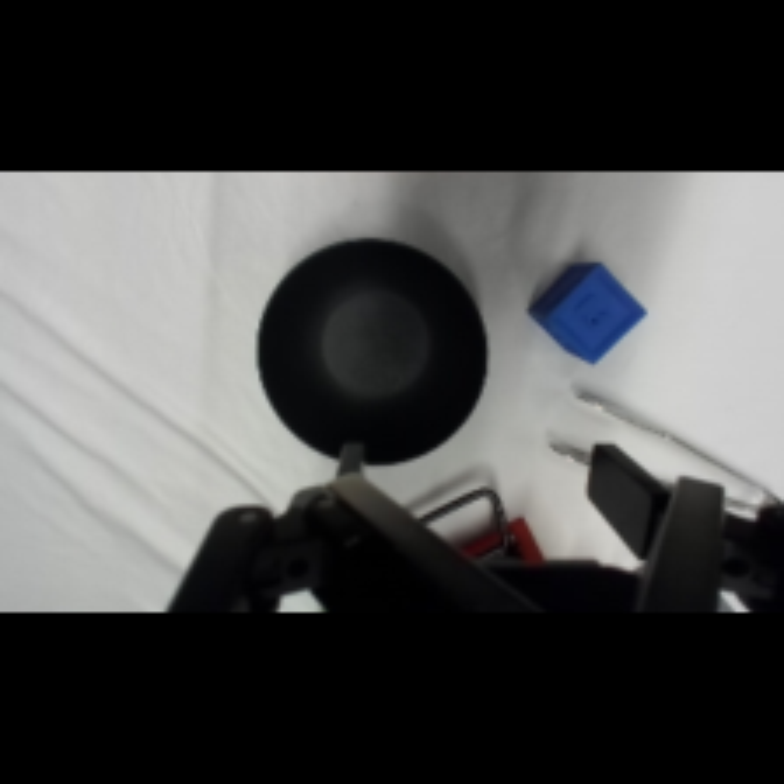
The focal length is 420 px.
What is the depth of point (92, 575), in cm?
44.7
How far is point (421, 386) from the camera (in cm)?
37.9
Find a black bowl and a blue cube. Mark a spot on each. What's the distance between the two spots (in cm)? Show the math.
Black bowl: pixel (372, 344), depth ≈ 37.9 cm
Blue cube: pixel (586, 309), depth ≈ 32.7 cm
Difference in the image plane ≈ 16.9 cm
Depth difference = 37.9 − 32.7 = 5.2 cm
Straight-line distance = √(difference in the image plane² + depth difference²) = √(16.9² + 5.2²) = 17.7 cm
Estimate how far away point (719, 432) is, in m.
0.409
